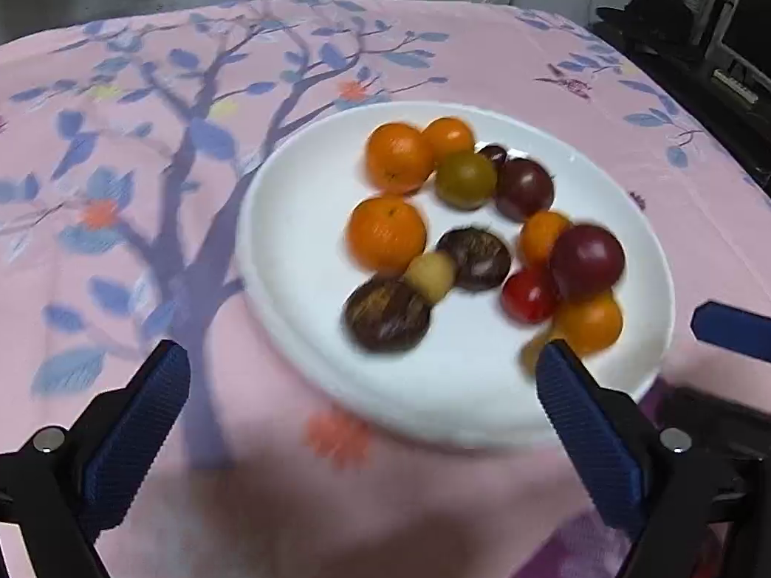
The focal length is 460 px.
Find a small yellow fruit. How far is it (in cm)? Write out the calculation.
Location: (431, 272)
Edge pixels: (415, 258), (450, 289)
Span in pixels = √((450 − 415)² + (289 − 258)²) = 47 px
Physical span ≈ 2.4 cm
Distance from the camera = focal length × physical span / span in pixels = 460 × 2.4 / 47 = 23.5 cm
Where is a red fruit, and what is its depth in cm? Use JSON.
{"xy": [529, 295], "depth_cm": 22.0}
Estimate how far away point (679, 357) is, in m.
0.226
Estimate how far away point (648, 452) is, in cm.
6.4
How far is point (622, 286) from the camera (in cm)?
25.2
